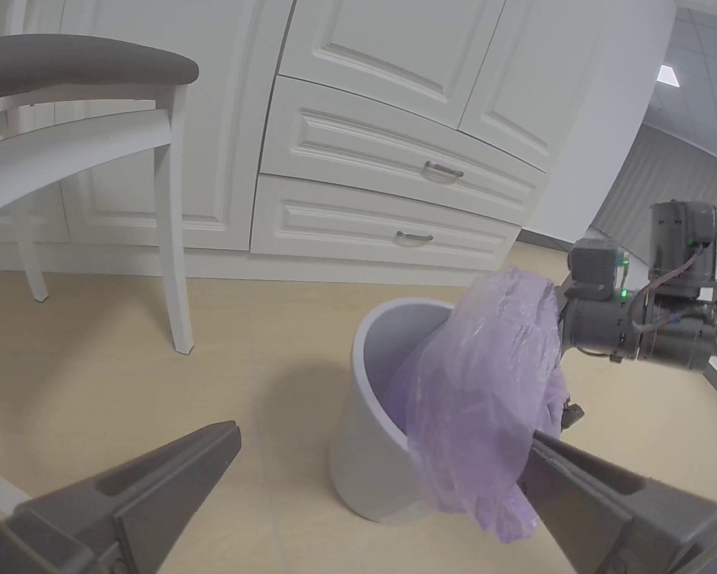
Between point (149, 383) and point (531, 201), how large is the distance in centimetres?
103.5

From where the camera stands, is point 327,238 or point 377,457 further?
point 327,238

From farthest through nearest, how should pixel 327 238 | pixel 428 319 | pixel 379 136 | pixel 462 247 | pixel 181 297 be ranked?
1. pixel 462 247
2. pixel 327 238
3. pixel 379 136
4. pixel 181 297
5. pixel 428 319

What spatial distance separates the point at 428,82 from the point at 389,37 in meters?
0.121

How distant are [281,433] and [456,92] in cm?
72.7

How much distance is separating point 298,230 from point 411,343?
380 mm

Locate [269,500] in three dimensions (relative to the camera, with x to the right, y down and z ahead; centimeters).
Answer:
(-11.7, 27.8, 30.9)

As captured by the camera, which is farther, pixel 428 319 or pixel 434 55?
pixel 434 55

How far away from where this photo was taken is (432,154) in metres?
0.590

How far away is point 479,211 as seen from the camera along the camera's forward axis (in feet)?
2.405

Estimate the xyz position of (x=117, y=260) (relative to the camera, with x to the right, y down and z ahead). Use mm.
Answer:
(-531, -59, 514)

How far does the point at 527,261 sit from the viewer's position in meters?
1.437

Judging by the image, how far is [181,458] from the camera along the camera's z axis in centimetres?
6.4

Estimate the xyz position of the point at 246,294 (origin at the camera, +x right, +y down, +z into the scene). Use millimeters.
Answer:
(-255, 16, 626)

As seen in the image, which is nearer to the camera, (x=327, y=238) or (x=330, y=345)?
(x=330, y=345)

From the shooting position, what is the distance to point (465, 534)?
315 mm

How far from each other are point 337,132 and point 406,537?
2.208ft

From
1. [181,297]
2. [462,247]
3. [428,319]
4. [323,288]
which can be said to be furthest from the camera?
[462,247]

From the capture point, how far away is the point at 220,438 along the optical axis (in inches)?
3.23

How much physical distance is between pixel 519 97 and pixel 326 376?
30.38 inches

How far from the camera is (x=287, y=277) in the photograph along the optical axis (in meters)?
0.697

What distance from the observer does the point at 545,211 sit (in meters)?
1.671

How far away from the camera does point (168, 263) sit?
13.77 inches
